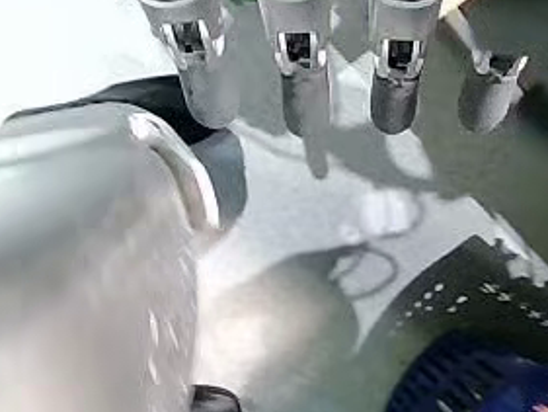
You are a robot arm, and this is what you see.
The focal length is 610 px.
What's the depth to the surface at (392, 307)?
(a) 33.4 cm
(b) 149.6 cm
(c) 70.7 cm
(c) 70.7 cm
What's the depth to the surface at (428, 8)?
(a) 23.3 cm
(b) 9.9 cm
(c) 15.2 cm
(c) 15.2 cm
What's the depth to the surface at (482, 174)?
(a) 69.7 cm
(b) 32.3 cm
(a) 69.7 cm
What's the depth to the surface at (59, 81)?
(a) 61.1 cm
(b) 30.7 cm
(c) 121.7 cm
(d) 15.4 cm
(a) 61.1 cm
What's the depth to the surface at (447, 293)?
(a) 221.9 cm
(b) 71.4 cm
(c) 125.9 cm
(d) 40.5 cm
(b) 71.4 cm
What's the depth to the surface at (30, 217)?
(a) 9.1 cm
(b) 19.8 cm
(b) 19.8 cm
